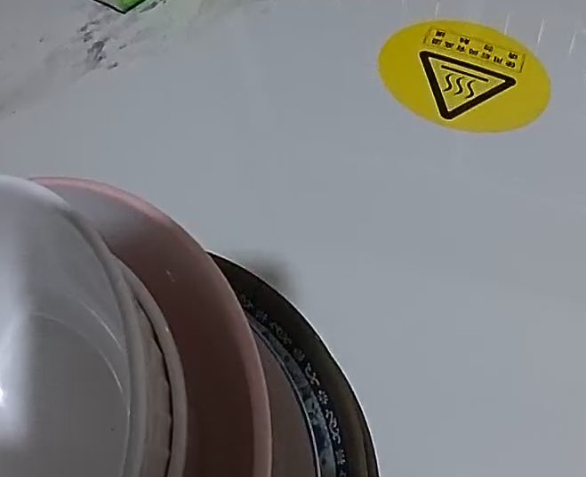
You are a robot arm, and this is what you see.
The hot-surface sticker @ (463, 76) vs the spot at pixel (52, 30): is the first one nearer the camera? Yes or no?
Yes.
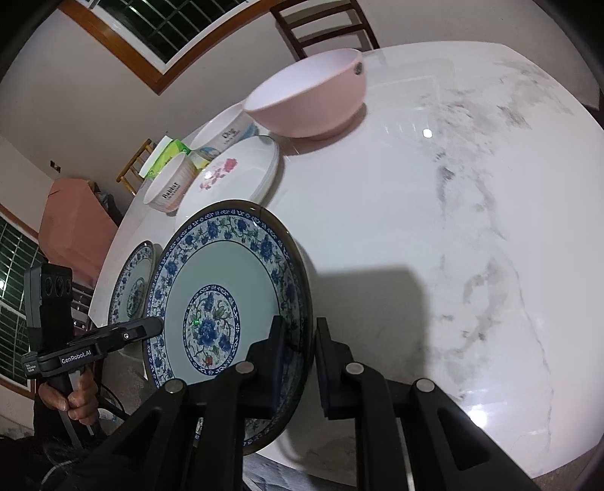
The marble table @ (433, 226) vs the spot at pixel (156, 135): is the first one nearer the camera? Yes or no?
Yes.
